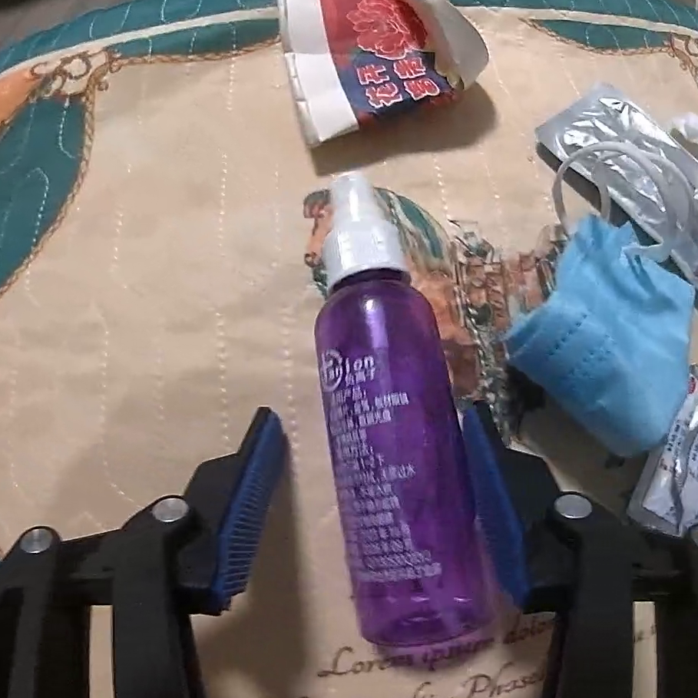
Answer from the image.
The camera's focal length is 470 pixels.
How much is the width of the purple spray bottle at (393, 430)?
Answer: approx. 3.0 cm
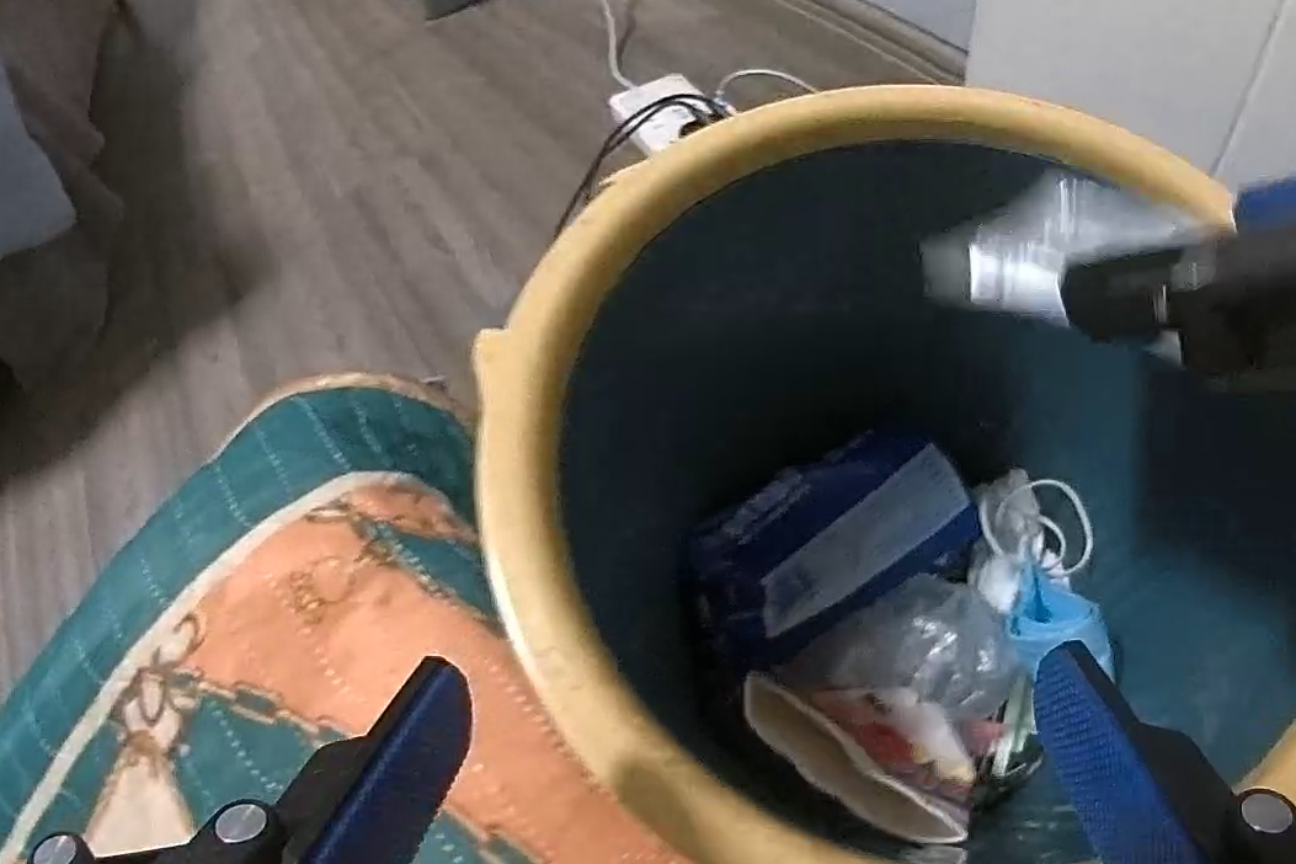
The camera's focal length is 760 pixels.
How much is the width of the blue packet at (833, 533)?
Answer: approx. 7.1 cm
